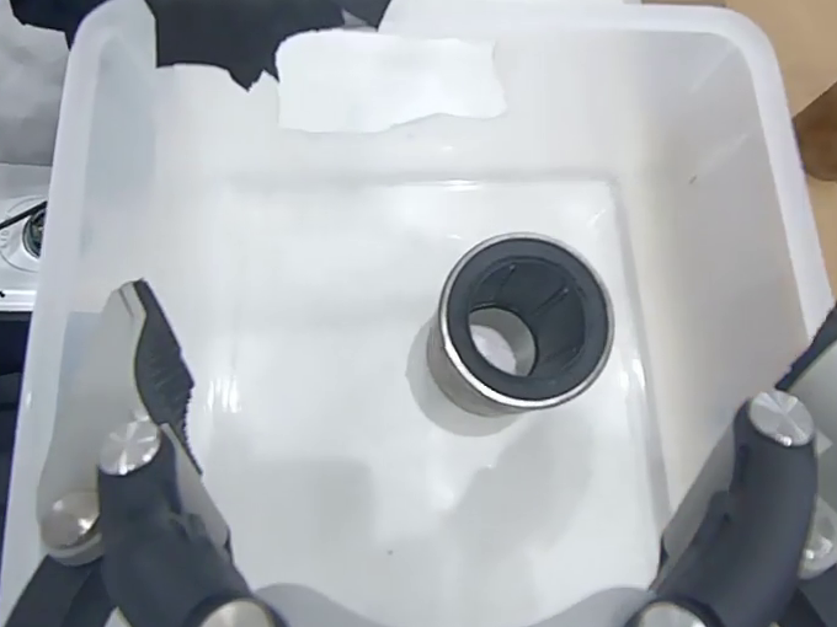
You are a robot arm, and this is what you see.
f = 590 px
Prompt: How wide must the gripper open to fit around the short metal cylinder near column 520, row 333?
a: 10.1 cm
b: 2.7 cm
c: 5.3 cm
Response: c

